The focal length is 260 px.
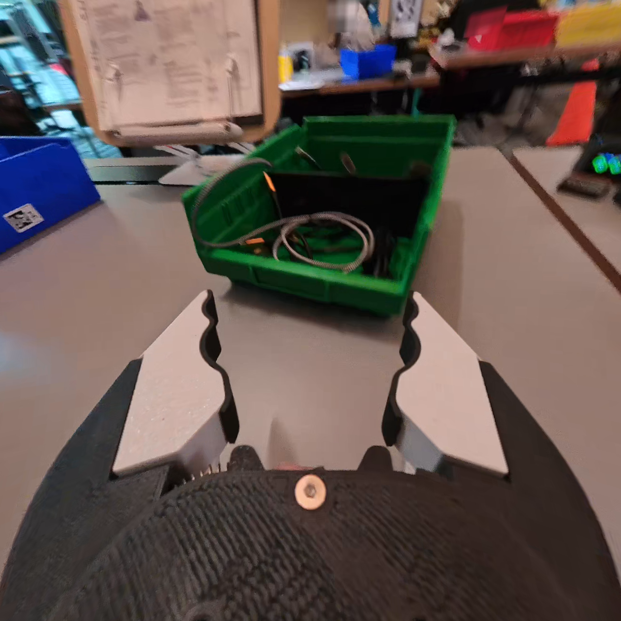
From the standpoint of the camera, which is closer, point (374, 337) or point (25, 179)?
point (374, 337)

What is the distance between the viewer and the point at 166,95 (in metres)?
0.41

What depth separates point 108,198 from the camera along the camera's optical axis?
519 millimetres

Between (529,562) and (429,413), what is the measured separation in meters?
0.03

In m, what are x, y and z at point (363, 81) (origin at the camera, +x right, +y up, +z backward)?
(0.272, 1.168, -1.330)

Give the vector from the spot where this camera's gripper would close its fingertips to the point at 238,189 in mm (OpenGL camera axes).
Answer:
(-80, 121, -140)

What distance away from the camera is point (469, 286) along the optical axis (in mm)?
270

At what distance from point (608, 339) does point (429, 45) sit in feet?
10.87

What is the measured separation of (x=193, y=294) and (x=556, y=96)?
5282 mm

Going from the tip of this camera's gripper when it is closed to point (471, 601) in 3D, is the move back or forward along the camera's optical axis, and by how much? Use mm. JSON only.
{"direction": "back", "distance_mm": 115}

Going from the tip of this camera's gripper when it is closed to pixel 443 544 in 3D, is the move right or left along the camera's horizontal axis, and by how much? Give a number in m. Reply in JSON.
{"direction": "right", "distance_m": 0.022}

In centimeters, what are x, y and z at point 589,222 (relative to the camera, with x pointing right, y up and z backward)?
(35.8, 11.4, -33.5)

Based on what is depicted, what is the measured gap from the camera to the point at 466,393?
7.4 centimetres

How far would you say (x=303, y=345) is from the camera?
23.7 centimetres

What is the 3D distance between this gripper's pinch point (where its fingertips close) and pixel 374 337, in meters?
0.11

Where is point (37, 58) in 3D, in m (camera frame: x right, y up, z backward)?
(-2.181, 2.008, -2.078)

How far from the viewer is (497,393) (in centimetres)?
7.4

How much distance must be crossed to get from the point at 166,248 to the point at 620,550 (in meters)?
0.48

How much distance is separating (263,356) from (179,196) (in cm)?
41.9

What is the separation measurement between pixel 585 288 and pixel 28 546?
0.38m

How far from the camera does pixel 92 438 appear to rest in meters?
0.06

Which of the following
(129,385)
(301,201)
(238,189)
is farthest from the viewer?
(301,201)

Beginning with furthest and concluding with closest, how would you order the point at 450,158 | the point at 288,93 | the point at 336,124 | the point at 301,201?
the point at 288,93, the point at 450,158, the point at 336,124, the point at 301,201

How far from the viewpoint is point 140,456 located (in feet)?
0.19

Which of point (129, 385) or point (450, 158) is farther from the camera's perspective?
point (450, 158)

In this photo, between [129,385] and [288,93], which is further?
[288,93]

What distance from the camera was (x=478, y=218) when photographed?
356 mm
